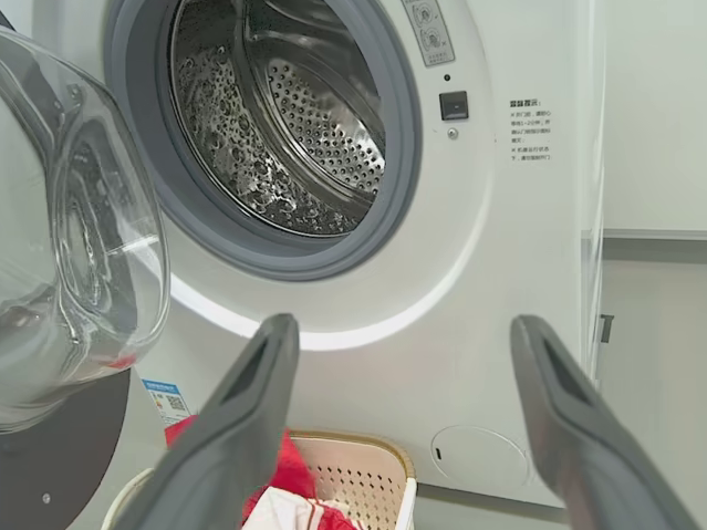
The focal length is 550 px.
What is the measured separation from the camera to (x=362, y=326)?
59.9 cm

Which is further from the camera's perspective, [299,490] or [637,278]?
[637,278]

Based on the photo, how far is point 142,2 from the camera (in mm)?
545

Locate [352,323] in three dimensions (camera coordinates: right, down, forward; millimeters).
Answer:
(-3, 66, 604)

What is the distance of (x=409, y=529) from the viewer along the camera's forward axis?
48.0 cm

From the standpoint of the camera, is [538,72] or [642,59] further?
[642,59]

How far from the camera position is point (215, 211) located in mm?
632

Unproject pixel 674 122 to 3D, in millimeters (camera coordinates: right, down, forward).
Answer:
(571, -256, 963)

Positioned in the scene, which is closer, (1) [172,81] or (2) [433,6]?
(2) [433,6]

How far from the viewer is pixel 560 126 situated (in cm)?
41.2

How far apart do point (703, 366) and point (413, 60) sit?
689 mm

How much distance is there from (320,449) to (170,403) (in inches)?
11.45

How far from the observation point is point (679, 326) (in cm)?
90.7

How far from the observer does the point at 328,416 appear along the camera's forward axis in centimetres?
66.9

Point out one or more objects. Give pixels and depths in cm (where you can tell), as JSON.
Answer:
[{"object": "grey rubber ring", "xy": [139, 105]}, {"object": "washing machine", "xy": [518, 249], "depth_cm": 46.9}]

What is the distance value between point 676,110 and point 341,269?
74.5 centimetres

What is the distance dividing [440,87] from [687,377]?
638 millimetres

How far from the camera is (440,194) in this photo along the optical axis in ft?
1.631
